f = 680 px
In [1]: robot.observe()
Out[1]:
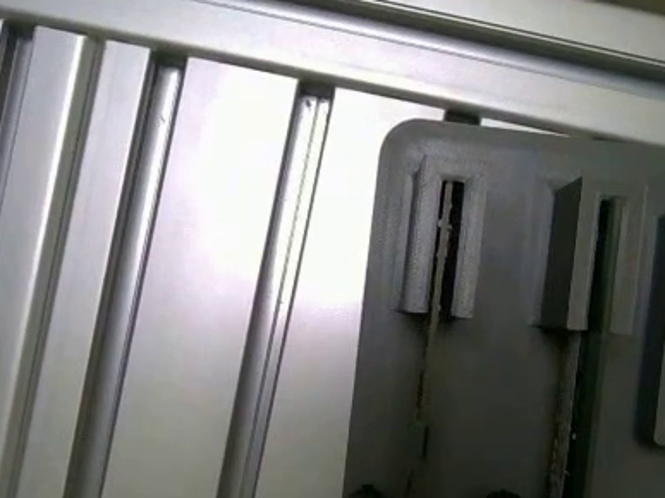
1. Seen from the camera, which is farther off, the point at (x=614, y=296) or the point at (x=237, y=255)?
The point at (x=237, y=255).
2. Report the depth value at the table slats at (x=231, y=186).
18.2 centimeters.
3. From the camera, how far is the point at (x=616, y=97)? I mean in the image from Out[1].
18.1 centimeters.
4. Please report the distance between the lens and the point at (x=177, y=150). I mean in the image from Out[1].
18.4 centimeters.
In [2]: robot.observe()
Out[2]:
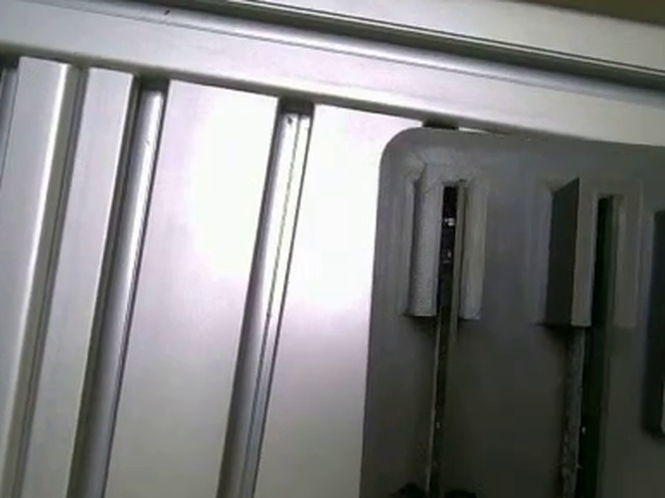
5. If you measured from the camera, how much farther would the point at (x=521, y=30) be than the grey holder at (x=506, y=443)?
2.5 centimeters.
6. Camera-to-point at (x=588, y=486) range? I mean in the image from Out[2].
14.7 centimeters.
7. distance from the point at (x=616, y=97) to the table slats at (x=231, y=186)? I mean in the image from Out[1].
10.6 centimeters.
